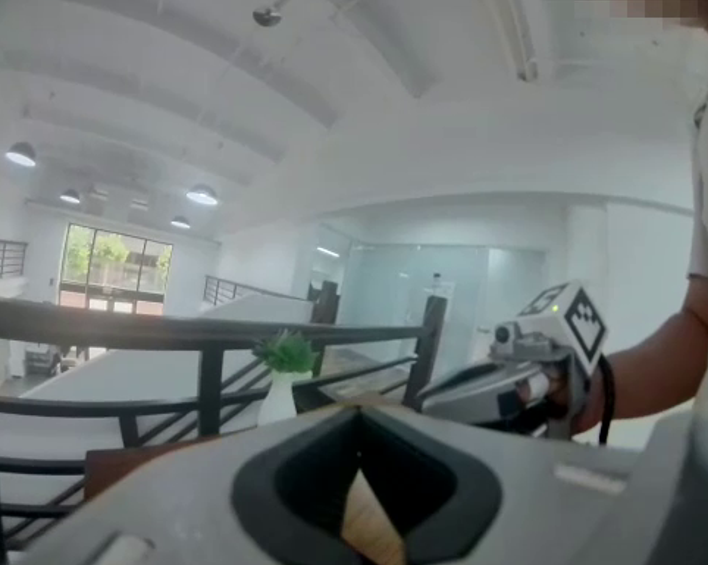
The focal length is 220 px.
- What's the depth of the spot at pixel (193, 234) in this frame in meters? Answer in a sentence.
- Along the camera's viewing axis, the spot at pixel (193, 234) is 5.61 m out.
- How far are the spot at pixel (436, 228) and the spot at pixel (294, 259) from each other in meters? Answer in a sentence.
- The segment joining the spot at pixel (436, 228) and the spot at pixel (294, 259) has a length of 2.53 m.
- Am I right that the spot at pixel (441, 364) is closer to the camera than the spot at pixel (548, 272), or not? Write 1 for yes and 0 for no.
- 0
